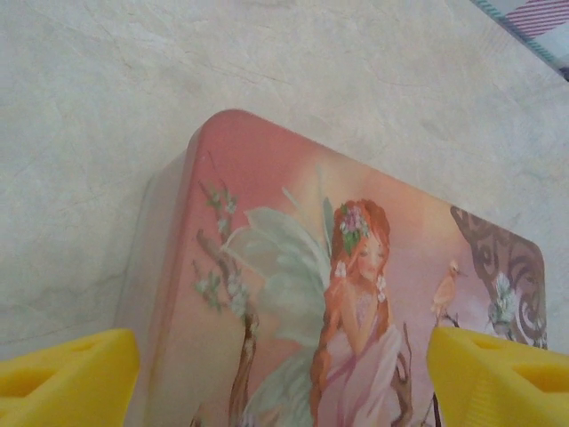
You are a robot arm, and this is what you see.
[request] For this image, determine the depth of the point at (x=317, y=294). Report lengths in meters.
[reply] Depth: 0.124 meters.
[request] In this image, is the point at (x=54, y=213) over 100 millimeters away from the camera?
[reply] yes
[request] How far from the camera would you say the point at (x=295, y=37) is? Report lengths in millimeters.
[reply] 248 millimeters.
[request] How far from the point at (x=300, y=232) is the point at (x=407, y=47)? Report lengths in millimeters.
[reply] I'd say 281 millimeters.
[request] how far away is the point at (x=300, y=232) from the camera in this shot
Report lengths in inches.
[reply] I'd estimate 4.8 inches.
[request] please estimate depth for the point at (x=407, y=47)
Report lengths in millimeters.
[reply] Depth: 323 millimeters.
